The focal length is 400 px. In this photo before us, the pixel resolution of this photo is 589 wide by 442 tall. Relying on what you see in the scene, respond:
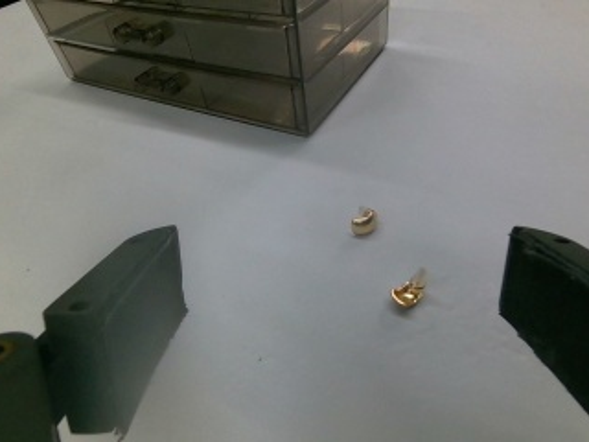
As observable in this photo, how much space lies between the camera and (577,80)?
0.253 meters

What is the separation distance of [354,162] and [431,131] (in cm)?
5.3

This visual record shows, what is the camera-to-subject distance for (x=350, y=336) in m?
0.155

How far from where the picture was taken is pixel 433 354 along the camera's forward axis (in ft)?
0.479

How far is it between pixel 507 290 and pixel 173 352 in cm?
12.5

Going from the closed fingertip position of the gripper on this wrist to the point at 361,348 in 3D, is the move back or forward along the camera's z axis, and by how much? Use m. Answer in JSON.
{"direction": "forward", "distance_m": 0.039}

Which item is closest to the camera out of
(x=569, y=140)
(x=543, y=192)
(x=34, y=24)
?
(x=543, y=192)

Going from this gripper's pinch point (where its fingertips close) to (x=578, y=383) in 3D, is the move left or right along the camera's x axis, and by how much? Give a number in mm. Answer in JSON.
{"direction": "right", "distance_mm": 41}

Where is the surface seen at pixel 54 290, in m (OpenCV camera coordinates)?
(-0.112, 0.032, 0.189)

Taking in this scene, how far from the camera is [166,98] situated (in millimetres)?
288

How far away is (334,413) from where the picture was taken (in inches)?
5.39

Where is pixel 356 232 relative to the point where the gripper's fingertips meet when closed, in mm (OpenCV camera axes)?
(17, -1, 76)

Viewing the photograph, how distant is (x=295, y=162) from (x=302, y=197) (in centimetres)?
2.9

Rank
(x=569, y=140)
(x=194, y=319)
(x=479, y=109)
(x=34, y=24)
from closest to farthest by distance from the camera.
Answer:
1. (x=194, y=319)
2. (x=569, y=140)
3. (x=479, y=109)
4. (x=34, y=24)

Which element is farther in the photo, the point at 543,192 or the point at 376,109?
the point at 376,109

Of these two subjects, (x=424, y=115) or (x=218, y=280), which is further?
(x=424, y=115)

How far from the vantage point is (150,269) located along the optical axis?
0.081 meters

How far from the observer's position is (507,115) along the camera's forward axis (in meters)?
0.238

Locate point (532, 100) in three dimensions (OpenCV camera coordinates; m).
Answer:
(0.149, -0.076, 0.245)

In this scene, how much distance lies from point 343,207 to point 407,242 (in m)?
0.038

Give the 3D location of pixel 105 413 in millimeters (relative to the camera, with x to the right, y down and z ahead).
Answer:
(-32, 32, 67)

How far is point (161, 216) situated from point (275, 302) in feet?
0.279

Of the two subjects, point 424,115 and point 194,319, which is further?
point 424,115

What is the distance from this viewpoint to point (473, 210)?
0.624 ft

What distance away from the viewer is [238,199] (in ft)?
0.708

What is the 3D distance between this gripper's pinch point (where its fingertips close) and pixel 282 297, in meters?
0.067

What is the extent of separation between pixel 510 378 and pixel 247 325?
99 millimetres
